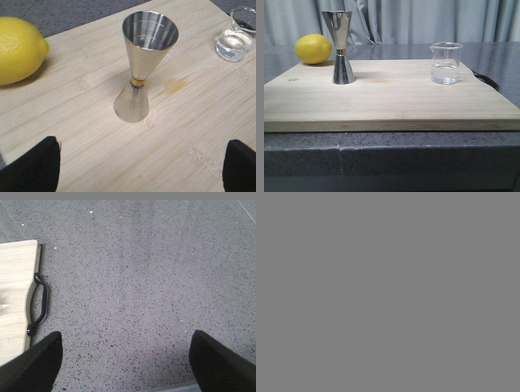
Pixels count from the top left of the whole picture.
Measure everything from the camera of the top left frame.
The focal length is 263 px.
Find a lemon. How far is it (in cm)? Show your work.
Position in the image: (6, 50)
Opposite edges: (11, 16), (11, 83)
Apparent span = 83 - 16 = 67 px
True span ≈ 6.8 cm
Distance = focal length * true span / apparent span = 263 * 6.8 / 67 = 26.7 cm
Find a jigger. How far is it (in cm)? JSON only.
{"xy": [141, 66], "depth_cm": 23.1}
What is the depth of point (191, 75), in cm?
35.0
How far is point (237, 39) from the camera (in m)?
0.364
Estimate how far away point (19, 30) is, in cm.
26.2
